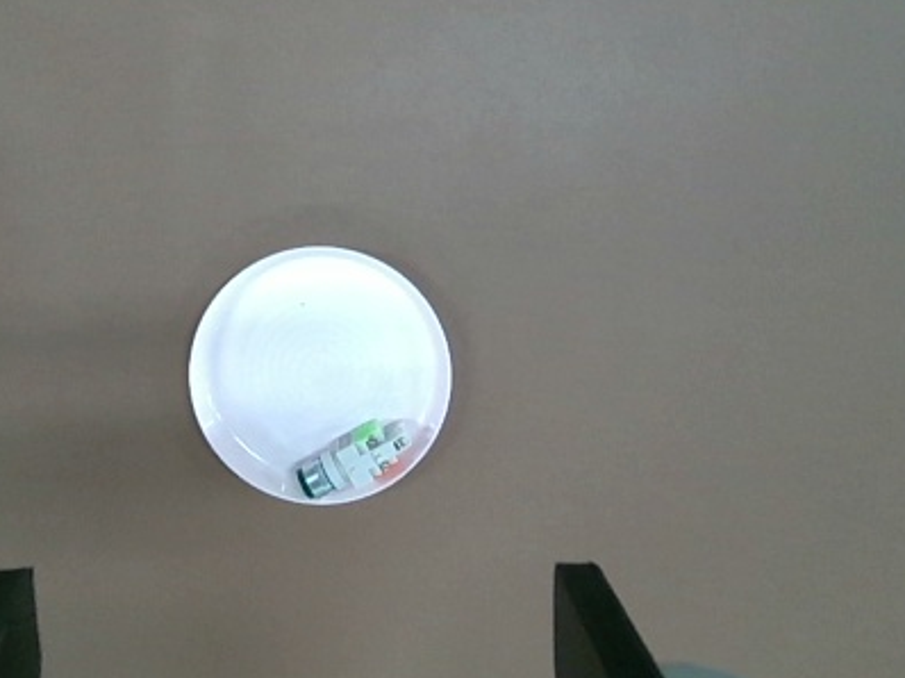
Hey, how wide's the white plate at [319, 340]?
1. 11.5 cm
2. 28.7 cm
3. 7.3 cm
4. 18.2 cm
4.
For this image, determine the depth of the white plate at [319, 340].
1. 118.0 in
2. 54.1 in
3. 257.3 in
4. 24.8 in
4.
